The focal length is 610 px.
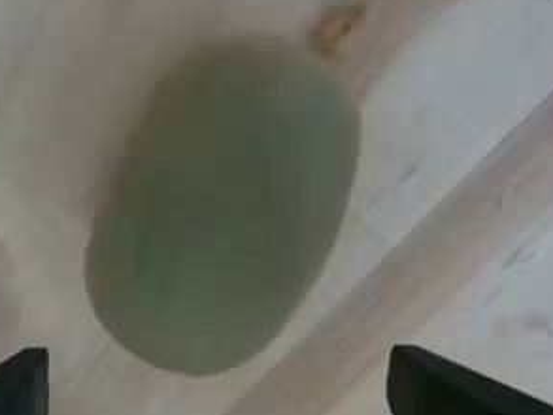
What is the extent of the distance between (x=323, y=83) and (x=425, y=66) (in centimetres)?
2.3

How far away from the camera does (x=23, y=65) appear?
0.124m

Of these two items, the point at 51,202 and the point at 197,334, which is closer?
the point at 51,202

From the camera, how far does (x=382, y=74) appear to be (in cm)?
14.5

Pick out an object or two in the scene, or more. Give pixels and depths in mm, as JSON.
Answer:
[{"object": "olive kiwi", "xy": [225, 200], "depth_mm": 144}]

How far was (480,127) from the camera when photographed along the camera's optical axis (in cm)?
15.6

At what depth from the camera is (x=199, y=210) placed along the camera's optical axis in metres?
0.143

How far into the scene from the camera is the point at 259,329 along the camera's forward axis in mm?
161

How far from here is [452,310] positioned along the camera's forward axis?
175 mm

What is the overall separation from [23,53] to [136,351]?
79mm

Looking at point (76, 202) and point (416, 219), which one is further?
point (416, 219)

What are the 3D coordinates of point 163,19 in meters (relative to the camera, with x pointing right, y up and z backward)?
(-0.024, 0.039, -0.129)

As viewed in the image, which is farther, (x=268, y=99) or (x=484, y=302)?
(x=484, y=302)

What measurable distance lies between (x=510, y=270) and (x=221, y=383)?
82mm

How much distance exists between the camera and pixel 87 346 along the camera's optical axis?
0.152 meters

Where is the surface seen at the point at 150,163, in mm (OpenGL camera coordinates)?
(-29, 10, -138)

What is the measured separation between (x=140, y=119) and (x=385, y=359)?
0.096 metres

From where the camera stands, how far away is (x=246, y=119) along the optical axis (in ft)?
0.457
